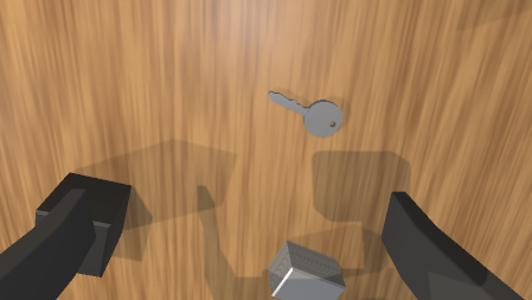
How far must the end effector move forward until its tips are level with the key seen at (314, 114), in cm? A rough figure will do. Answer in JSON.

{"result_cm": 9}

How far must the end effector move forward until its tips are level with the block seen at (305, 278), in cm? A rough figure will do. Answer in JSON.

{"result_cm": 7}

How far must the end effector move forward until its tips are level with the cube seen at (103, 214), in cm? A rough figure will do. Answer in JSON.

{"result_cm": 6}

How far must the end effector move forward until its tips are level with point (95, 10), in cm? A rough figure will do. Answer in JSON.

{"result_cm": 10}

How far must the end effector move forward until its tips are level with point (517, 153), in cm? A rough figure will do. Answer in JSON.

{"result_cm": 10}

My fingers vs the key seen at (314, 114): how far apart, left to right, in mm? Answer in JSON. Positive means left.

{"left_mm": -47}

